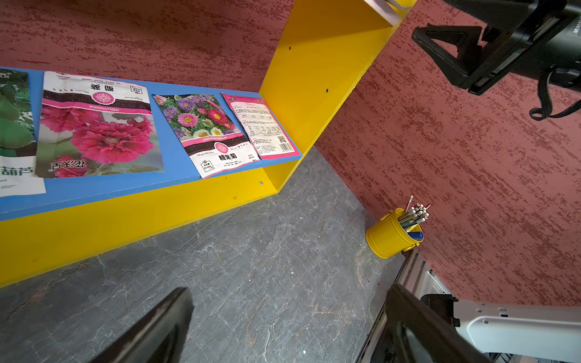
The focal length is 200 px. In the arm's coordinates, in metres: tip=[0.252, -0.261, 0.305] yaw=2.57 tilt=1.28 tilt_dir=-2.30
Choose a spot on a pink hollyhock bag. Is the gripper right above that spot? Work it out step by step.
Pink hollyhock bag: pixel (97, 136)
Where the gripper would land: (189, 360)
Gap right in the image ≈ -0.189 m
Gap up in the image ≈ 0.179 m
Image right, in the arm's axes = (cos(yaw), sin(yaw)) = (cos(2.57), sin(2.57)) = (-0.841, 0.541)
Image up, in the arm's axes = (-sin(yaw), cos(yaw)) = (-0.541, -0.841)
Move = gap right · image right + gap up · image up = -0.189 · (-0.841, 0.541) + 0.179 · (-0.541, -0.841) = (0.062, -0.253) m
New position = tip + move = (0.252, -0.261) + (0.062, -0.253) = (0.314, -0.514) m
Length of the move = √(0.062² + (-0.253)²) = 0.260 m
Lined up (within 0.02 m)? 0.260 ≥ 0.02, so no
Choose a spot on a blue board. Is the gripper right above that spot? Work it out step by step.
Blue board: pixel (69, 192)
Where the gripper would land: (189, 360)
Gap right in the image ≈ -0.174 m
Gap up in the image ≈ 0.106 m
Image right, in the arm's axes = (cos(yaw), sin(yaw)) = (cos(2.57), sin(2.57)) = (-0.841, 0.541)
Image up, in the arm's axes = (-sin(yaw), cos(yaw)) = (-0.541, -0.841)
Move = gap right · image right + gap up · image up = -0.174 · (-0.841, 0.541) + 0.106 · (-0.541, -0.841) = (0.089, -0.183) m
New position = tip + move = (0.252, -0.261) + (0.089, -0.183) = (0.341, -0.444) m
Length of the move = √(0.089² + (-0.183)²) = 0.203 m
Lined up (within 0.02 m)? 0.203 ≥ 0.02, so no
